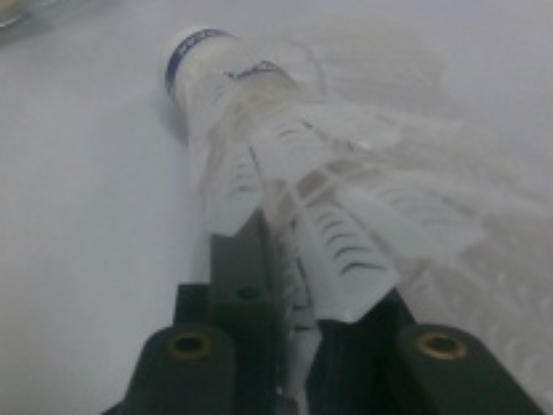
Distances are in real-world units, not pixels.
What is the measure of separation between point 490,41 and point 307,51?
5.6cm

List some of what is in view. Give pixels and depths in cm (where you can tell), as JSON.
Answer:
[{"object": "cork", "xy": [200, 62], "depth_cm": 16.9}, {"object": "white feathers", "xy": [357, 232]}]

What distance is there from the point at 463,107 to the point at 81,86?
121 millimetres

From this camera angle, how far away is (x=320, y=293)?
8.4 centimetres

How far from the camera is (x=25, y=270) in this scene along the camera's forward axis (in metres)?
0.149

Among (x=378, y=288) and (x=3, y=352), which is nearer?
(x=378, y=288)

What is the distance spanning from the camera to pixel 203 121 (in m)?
0.161

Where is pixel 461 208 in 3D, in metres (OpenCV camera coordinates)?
(0.039, 0.000, 0.126)

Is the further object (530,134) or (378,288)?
(530,134)

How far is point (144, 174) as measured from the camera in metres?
0.165

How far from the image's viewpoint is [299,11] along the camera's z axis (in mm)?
202

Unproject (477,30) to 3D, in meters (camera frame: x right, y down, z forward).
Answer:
(0.062, -0.055, 0.187)

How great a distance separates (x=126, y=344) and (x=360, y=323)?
74 mm

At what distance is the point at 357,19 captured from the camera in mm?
196

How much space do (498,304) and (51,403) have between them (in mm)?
99

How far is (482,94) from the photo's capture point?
0.562ft

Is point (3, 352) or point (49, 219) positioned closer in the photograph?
point (3, 352)

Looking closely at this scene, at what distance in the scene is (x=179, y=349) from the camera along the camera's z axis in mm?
67
